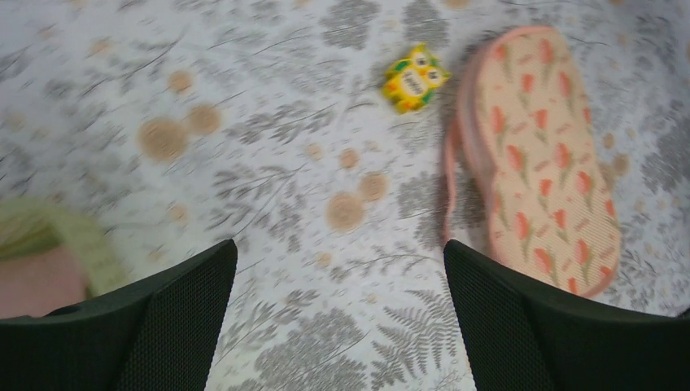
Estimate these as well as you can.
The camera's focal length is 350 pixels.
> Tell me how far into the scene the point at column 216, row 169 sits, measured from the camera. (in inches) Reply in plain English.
I'd estimate 12.7 inches.
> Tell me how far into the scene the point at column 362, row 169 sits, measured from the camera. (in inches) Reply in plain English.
I'd estimate 14.4 inches.
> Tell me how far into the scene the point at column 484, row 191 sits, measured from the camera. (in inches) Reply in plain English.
I'd estimate 15.1 inches.
